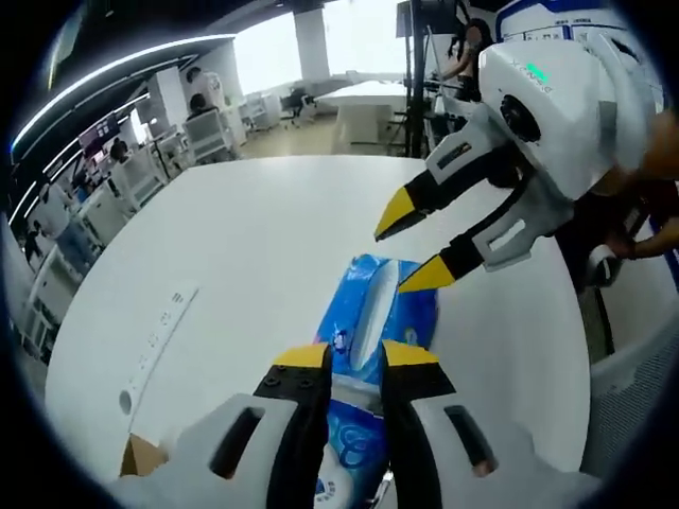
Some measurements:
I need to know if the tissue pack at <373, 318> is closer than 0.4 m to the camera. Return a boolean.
true

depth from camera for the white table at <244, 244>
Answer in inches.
~13.6 in

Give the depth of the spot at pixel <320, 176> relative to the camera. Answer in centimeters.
~47.8 cm

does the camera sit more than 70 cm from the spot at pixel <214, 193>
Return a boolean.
false

